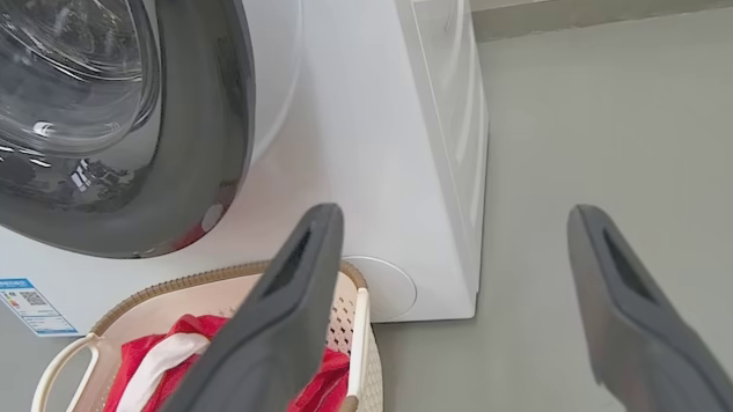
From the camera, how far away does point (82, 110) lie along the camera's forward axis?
57.0 cm

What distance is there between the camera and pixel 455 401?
608 millimetres

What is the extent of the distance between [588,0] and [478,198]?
66.4 centimetres

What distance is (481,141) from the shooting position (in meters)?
0.823

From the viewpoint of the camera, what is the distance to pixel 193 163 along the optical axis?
50.7cm

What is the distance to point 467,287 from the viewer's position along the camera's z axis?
2.035 ft

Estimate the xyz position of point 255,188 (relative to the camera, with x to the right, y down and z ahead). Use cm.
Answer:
(-10.7, -1.7, 57.1)

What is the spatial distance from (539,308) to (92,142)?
50.4 cm

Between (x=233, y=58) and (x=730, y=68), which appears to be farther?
(x=730, y=68)

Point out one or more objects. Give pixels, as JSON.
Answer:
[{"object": "basket", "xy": [66, 373]}]

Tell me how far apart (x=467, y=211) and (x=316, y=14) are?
0.303 m

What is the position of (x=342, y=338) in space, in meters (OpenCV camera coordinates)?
(-0.026, 0.146, 0.641)

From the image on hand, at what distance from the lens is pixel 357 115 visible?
49.3 cm

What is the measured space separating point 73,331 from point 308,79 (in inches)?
21.75

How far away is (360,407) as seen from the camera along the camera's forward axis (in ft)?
1.598

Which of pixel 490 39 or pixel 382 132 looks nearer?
pixel 382 132

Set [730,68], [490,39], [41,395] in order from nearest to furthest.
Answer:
1. [41,395]
2. [730,68]
3. [490,39]

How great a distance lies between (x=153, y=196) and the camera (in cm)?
54.3
